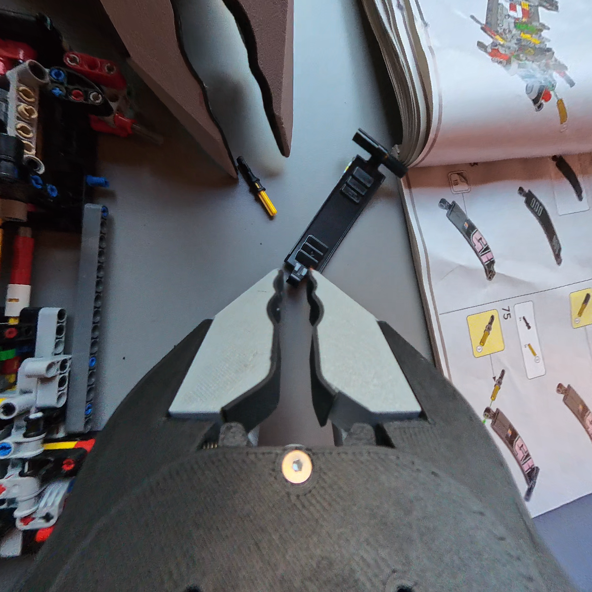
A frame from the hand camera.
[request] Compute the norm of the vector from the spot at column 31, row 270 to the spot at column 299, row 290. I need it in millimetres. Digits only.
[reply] 147
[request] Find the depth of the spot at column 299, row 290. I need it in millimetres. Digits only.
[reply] 159
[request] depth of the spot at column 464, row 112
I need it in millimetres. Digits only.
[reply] 139
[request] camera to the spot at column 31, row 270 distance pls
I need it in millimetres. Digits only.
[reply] 133
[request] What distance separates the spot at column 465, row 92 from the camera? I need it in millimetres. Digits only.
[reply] 138
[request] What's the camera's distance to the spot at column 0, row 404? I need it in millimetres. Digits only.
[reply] 105
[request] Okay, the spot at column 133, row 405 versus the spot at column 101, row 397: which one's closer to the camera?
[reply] spot at column 133, row 405
